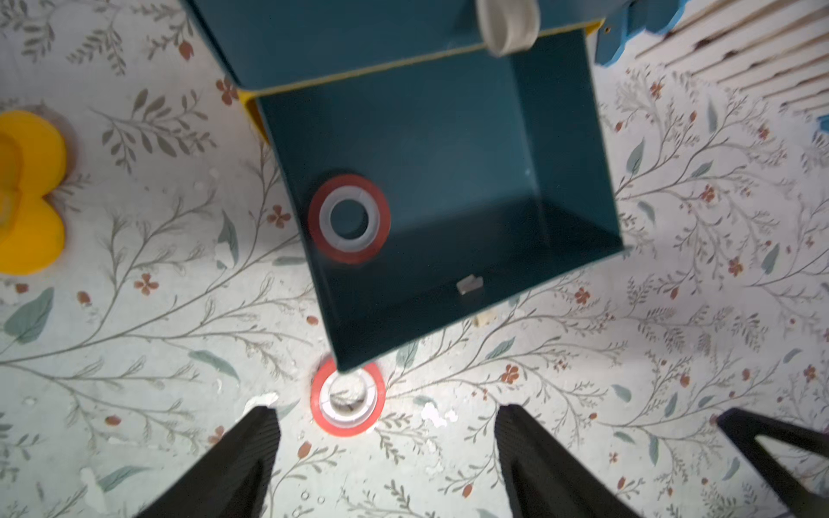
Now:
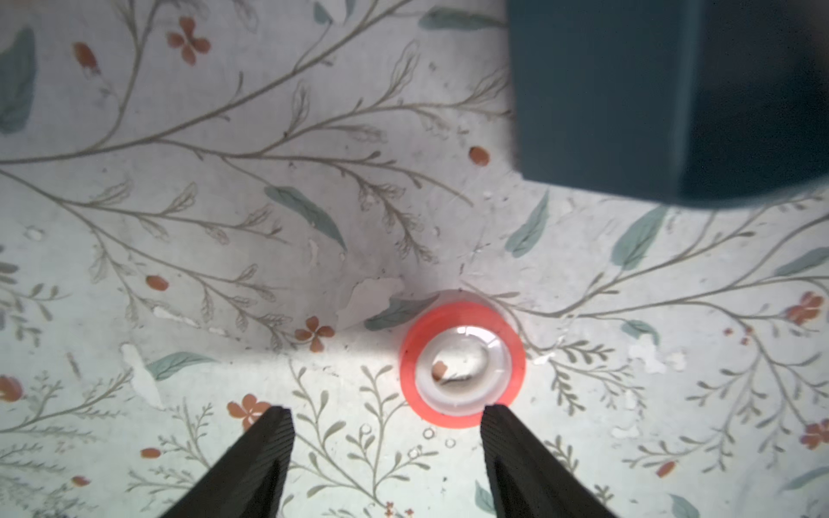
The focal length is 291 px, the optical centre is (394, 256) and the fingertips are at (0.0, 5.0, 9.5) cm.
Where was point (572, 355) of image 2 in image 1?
[388, 423]
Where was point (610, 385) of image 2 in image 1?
[416, 438]
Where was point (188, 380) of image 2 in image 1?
[128, 488]
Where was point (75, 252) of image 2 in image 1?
[56, 409]
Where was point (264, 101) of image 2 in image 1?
[189, 308]
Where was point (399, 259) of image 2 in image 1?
[273, 381]
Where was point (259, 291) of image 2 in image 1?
[184, 415]
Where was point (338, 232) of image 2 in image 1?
[234, 372]
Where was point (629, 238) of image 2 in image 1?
[403, 351]
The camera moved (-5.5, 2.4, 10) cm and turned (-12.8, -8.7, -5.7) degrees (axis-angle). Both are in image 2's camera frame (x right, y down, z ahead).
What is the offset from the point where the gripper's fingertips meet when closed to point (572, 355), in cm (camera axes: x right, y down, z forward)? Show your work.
Same point in image 1: (388, 423)
Lens distortion: small
With the camera's turn undone = (388, 423) rotated by (12.8, 8.7, 5.7) degrees = (419, 347)
Parallax in x = 419 - 572 = -153 px
Pixels from centre = 419 - 394 = 25 px
Depth = (focal length * move right - pixels from centre * move ahead) / parallax = (291 * (-5.5) - 25 * 10) / (-153) = (-1600.5 - 250) / (-153) = -1850.5 / (-153) = 12.1 cm
Right of the camera ~ 7.5 cm
Down from the camera ~ 3.9 cm
Offset = (right, down, depth) - fingertips = (7.5, 3.9, 12.1) - (0.0, 5.0, 9.5) = (7.5, -1.1, 2.6) cm
If I closed now, would that point be between the fingertips? no
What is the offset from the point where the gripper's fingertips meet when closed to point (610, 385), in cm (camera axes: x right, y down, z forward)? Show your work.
Same point in image 1: (416, 438)
Lens distortion: small
With the camera's turn undone = (416, 438) rotated by (12.8, 8.7, 5.7) degrees = (443, 363)
Parallax in x = 443 - 610 = -167 px
Pixels from centre = 443 - 394 = 49 px
Depth = (focal length * move right - pixels from centre * move ahead) / parallax = (291 * (-5.5) - 49 * 10) / (-167) = (-1600.5 - 490) / (-167) = -2090.5 / (-167) = 12.5 cm
Right of the camera ~ 9.4 cm
Down from the camera ~ 5.2 cm
Offset = (right, down, depth) - fingertips = (9.4, 5.2, 12.5) - (0.0, 5.0, 9.5) = (9.4, 0.2, 3.0) cm
If I closed now, would that point be between the fingertips? no
